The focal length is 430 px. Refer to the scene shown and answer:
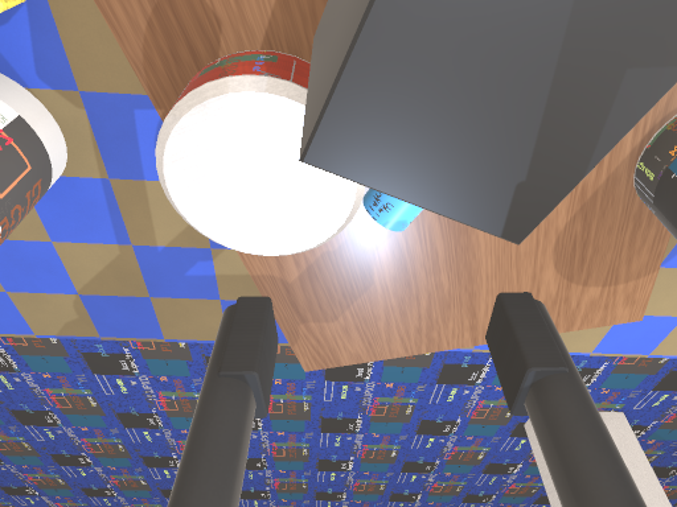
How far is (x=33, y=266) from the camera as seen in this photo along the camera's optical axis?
0.256 metres

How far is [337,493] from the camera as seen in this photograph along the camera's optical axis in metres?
2.173

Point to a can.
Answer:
[250,159]

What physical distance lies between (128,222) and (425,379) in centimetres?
137.3

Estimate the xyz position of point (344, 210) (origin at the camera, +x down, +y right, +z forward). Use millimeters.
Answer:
(-18, 3, 184)

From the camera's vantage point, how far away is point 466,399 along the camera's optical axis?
1.558m

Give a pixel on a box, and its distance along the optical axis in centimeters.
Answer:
(481,99), 9.0 centimeters

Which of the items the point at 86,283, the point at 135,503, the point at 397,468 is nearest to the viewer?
the point at 86,283

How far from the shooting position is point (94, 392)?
59.61 inches

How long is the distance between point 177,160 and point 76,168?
7.9 centimetres

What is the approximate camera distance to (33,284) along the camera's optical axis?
26.6cm

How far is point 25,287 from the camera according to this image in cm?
26.8

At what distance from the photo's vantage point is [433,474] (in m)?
2.020

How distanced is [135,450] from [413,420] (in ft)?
3.842

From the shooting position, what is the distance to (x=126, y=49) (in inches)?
6.81

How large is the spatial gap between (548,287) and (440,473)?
2.038m

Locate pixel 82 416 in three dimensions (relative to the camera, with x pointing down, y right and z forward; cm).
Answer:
(61.3, -96.0, 162.8)

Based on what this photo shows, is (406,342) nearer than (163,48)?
No

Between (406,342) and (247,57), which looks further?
(406,342)
